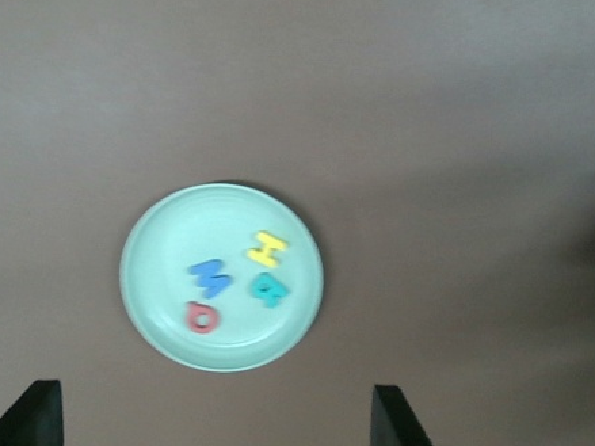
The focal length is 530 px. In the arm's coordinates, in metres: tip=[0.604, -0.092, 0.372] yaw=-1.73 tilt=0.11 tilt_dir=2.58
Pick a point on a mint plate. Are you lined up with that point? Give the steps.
Mint plate: pixel (164, 255)
Going straight down, the gripper lands at: (256, 206)
Offset right in the picture ≈ -0.096 m
Offset up in the picture ≈ -0.051 m
Picture right, in the arm's axes = (cos(yaw), sin(yaw)) = (cos(-1.73), sin(-1.73)) = (-0.159, -0.987)
Picture up, in the arm's axes = (-sin(yaw), cos(yaw)) = (0.987, -0.159)
Move = offset right · picture right + offset up · picture up = -0.096 · (-0.159, -0.987) + (-0.051) · (0.987, -0.159) = (-0.035, 0.103) m
Target = tip + move = (0.604, -0.092) + (-0.035, 0.103) = (0.569, 0.011) m
Length of the move = √((-0.035)² + 0.103²) = 0.109 m
Lined up (within 0.02 m)? 0.109 ≥ 0.02, so no
